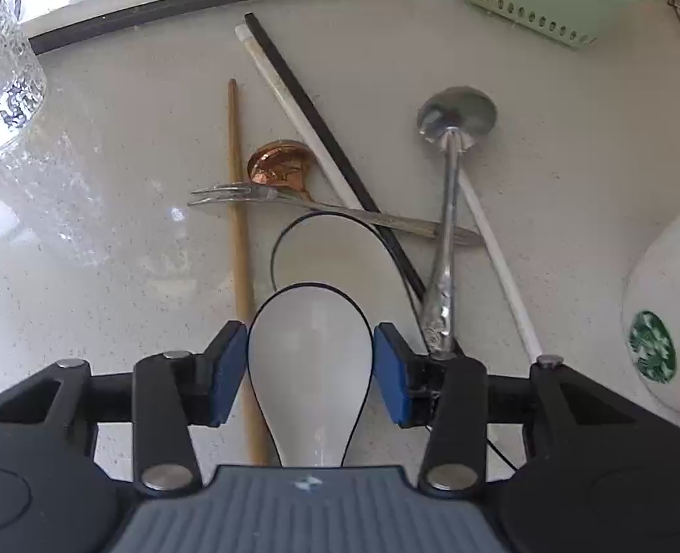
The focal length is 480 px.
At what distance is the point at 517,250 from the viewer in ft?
0.657

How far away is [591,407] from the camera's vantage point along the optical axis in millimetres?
85

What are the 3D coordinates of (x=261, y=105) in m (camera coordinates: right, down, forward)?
(-0.039, -0.086, 0.232)

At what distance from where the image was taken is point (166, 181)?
214 millimetres

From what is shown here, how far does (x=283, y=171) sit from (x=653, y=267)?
6.46 inches

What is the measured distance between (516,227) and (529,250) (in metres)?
0.012

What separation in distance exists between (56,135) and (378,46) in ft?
0.617

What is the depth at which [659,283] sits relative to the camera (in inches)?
6.12

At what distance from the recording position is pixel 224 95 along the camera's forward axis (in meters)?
0.235

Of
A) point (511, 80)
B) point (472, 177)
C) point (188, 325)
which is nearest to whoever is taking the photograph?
point (188, 325)

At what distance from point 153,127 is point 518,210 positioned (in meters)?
0.184

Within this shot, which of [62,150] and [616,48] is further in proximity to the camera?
[616,48]

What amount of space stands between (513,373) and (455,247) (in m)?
0.058

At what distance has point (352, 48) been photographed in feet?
0.812

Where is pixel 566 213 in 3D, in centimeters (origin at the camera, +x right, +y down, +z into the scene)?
(10.5, -2.7, 20.7)

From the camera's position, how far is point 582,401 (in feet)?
0.285

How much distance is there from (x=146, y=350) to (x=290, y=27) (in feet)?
0.643

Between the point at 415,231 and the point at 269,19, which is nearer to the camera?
the point at 415,231

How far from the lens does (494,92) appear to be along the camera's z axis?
0.235m

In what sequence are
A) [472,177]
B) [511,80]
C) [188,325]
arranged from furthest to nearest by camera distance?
[511,80] → [472,177] → [188,325]

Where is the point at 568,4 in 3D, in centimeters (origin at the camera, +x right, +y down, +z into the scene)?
(12.7, -14.2, 21.1)

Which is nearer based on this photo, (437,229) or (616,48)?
(437,229)

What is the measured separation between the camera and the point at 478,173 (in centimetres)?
21.5
